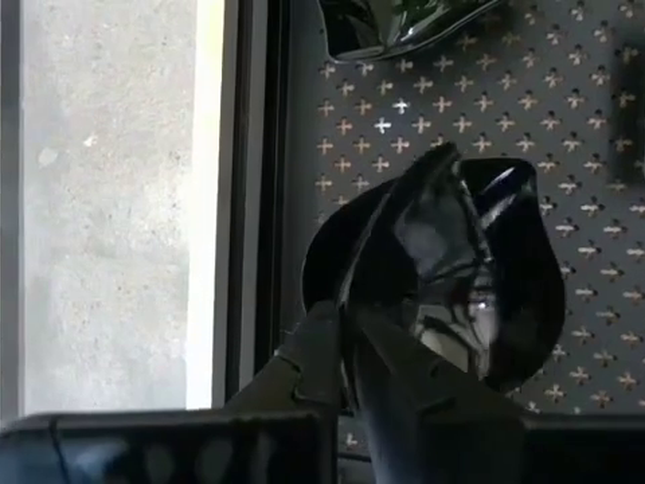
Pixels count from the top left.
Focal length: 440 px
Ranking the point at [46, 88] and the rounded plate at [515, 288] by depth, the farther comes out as the point at [46, 88].
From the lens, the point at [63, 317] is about 1222 mm away.
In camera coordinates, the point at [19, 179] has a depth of 1231 mm.
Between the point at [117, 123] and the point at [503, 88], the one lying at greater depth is the point at [117, 123].
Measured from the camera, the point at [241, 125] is 183 mm away.
